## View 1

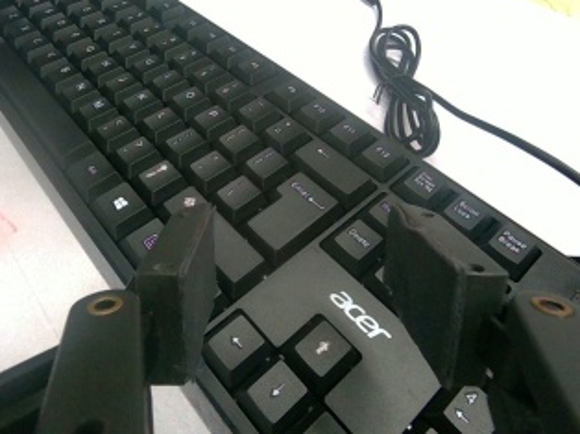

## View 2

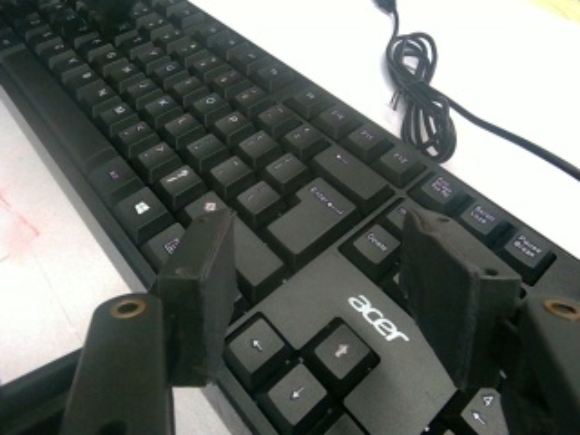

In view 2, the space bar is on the left.
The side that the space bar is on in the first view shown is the left.
